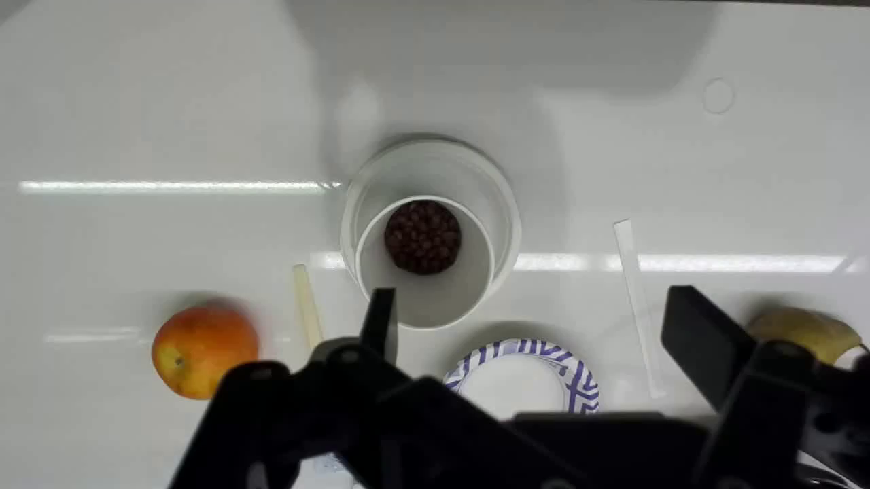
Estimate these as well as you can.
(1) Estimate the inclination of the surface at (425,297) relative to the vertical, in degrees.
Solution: 32
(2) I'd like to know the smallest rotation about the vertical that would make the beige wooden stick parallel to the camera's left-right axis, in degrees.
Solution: 79
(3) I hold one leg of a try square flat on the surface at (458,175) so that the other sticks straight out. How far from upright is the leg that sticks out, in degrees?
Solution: 55
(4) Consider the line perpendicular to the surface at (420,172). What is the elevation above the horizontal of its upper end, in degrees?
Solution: 31
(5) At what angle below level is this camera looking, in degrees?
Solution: 78
